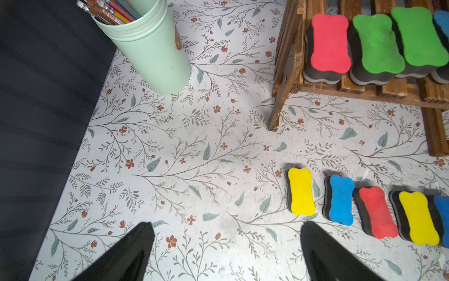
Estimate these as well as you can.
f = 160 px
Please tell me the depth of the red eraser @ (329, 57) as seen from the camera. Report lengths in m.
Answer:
0.155 metres
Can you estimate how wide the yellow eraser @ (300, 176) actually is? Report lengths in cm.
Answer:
3.4 centimetres
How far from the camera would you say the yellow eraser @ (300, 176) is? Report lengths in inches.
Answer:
10.5 inches
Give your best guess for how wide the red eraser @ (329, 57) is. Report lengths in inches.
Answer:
1.3 inches
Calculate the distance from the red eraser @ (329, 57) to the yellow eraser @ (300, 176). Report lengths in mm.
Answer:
176 millimetres
